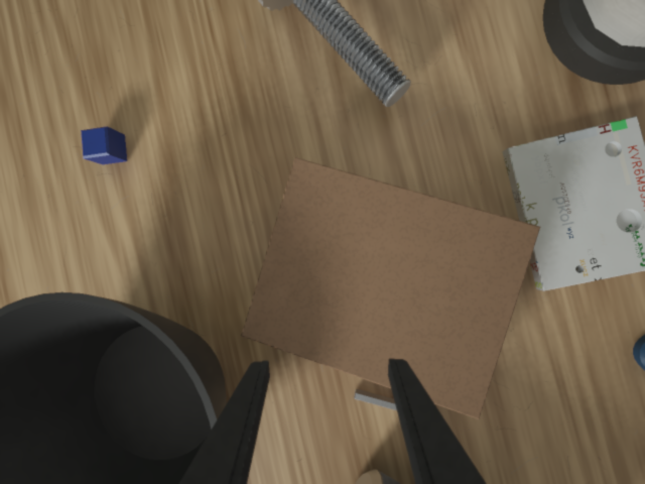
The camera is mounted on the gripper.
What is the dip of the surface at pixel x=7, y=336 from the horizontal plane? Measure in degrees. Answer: 70°.
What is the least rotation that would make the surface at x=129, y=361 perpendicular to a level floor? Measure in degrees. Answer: 90°.
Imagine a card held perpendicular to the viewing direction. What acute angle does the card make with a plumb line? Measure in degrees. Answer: 84°.
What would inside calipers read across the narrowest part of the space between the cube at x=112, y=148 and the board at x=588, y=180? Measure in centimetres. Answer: 26 cm.
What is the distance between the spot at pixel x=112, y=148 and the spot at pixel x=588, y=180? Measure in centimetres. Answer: 31 cm.
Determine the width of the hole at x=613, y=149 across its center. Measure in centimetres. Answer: 1 cm.
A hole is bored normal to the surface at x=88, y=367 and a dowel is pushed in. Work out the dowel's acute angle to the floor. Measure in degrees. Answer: 25°.
